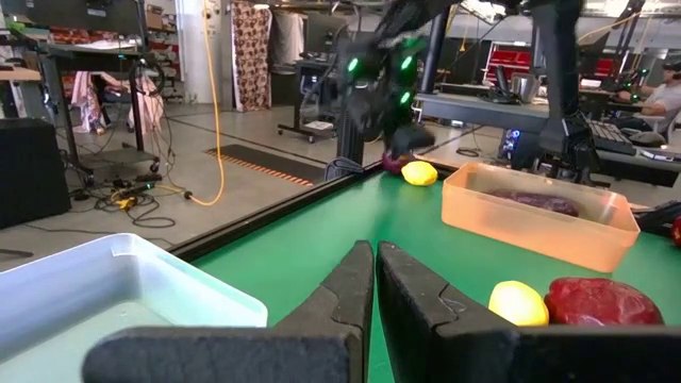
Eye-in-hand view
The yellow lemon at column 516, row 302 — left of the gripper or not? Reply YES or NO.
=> NO.
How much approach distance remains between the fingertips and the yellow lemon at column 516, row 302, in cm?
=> Something like 16.2 centimetres.
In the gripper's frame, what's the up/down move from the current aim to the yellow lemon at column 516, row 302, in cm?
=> 14.2 centimetres down relative to the gripper axis.
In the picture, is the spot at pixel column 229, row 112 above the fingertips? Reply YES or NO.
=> YES.
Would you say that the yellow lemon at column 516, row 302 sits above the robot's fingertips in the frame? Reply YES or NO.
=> NO.
